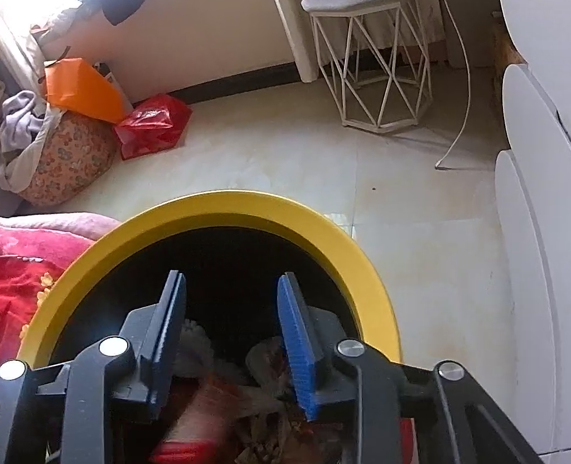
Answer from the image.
The distance from the camera to the surface at (x=28, y=166) comes out to 46 inches.
The camera sees the surface at (x=137, y=53) at a depth of 52 inches.
For the surface at (x=328, y=68) versus the surface at (x=269, y=397), the deeper object is the surface at (x=328, y=68).
Measured in 3D, the distance from the surface at (x=28, y=166) to the surface at (x=137, y=53) is 29 inches.
